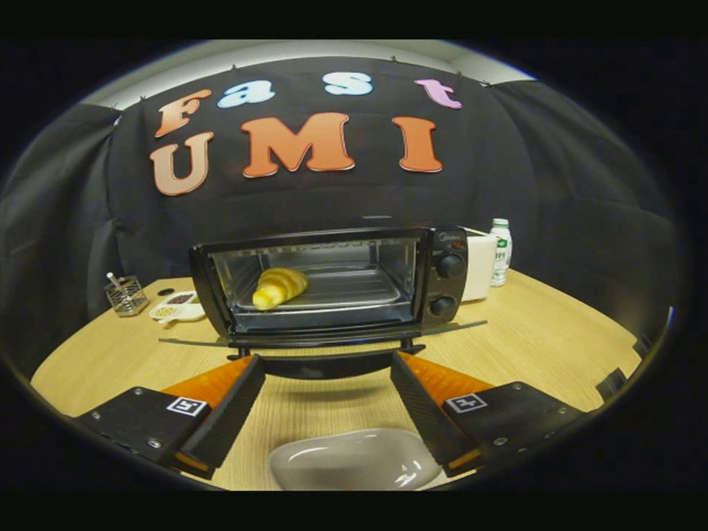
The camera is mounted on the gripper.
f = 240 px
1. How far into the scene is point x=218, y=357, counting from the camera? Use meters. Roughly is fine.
About 0.29 meters.
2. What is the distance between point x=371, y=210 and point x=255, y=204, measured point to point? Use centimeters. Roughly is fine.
About 39 centimeters.
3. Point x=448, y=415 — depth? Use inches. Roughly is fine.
About 3 inches.
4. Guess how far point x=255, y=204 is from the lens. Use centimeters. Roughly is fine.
About 75 centimeters.
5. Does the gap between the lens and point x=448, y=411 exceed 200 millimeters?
No.
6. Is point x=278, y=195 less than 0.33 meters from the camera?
No.
